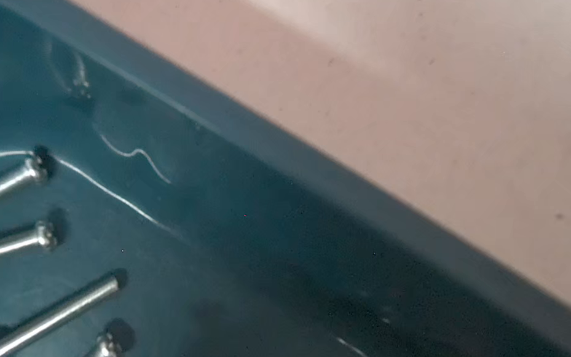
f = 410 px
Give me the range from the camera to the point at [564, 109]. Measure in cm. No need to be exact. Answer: 16 cm
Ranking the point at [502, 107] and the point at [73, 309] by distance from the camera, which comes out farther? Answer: the point at [502, 107]
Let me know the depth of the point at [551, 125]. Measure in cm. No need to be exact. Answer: 16 cm
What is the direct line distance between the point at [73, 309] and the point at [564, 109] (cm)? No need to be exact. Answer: 16 cm
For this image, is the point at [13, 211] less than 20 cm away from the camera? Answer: yes
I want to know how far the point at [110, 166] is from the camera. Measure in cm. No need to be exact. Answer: 11 cm
